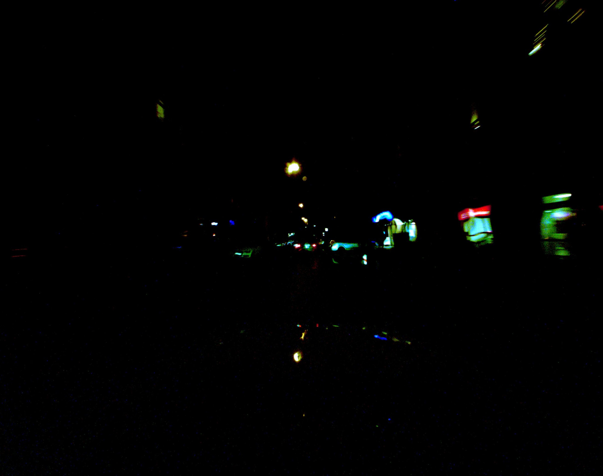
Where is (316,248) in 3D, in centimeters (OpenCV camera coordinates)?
(97, 109, 2103)

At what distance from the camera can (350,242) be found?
21655 millimetres

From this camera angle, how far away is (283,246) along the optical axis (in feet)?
135

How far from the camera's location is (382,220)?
32651 mm

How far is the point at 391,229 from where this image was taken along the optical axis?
26.8 metres

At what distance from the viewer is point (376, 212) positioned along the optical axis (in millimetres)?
41838

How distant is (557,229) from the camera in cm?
1001

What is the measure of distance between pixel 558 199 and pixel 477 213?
4.58m

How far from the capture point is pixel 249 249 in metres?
17.9

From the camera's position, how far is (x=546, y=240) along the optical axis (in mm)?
10197

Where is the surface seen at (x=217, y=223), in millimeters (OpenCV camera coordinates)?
(-8372, -1271, 21320)

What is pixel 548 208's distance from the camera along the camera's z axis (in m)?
10.1

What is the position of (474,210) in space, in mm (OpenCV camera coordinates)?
(10840, -1638, 14496)

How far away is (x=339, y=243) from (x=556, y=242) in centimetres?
1407
